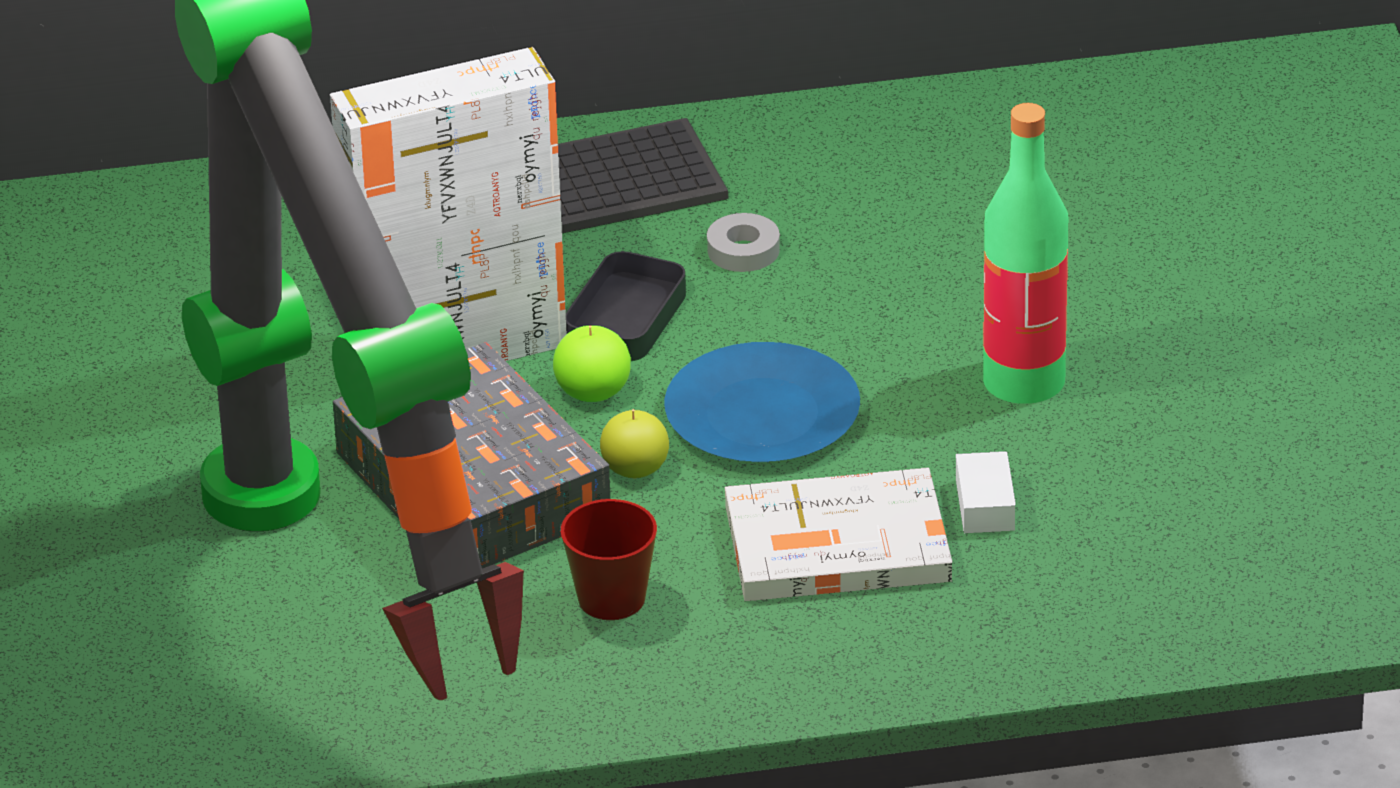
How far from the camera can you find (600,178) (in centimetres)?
566.0

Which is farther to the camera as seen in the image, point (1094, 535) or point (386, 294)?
point (1094, 535)

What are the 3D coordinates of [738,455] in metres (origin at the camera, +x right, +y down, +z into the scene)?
(0.035, 0.056, 5.314)

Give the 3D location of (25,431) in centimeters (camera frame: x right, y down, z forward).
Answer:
(-62.3, 3.5, 539.1)

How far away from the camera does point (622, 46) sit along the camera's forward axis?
18.811ft

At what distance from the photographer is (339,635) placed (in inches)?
202.70

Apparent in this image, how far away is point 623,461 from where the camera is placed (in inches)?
207.97

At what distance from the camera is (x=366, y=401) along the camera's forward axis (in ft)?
15.894

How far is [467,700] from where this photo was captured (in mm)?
5075

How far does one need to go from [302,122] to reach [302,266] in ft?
2.320

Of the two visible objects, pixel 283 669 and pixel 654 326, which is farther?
pixel 654 326

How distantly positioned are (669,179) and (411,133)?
0.454 m

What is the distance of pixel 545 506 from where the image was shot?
521.8cm

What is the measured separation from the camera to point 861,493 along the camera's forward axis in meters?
5.253

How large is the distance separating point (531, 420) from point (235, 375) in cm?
28.9

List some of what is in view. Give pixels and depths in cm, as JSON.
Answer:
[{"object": "cup", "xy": [610, 556], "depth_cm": 518.9}]

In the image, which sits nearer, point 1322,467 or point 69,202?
point 1322,467

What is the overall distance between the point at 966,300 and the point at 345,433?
62.2 cm
